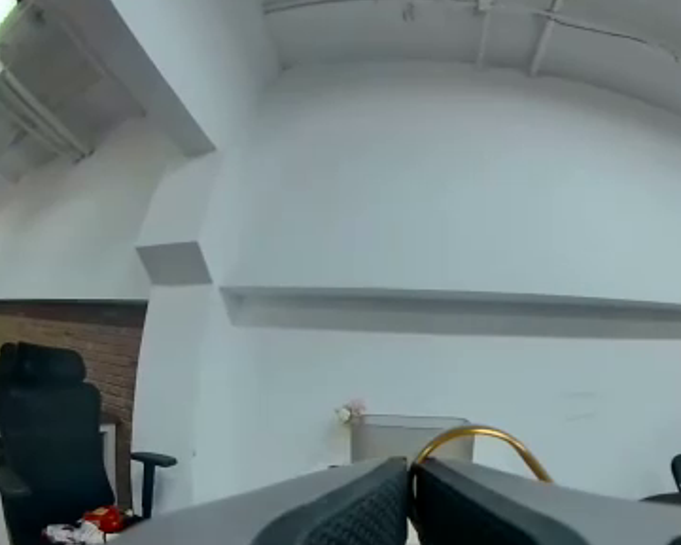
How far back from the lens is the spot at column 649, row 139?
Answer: ~43.1 inches.
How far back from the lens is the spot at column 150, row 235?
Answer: ~51.5 inches.
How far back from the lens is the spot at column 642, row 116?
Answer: ~46.1 inches.
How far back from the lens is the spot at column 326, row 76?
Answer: ~69.9 inches.
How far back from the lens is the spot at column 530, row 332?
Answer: ~40.6 inches.
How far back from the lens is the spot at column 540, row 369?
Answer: ~37.9 inches.
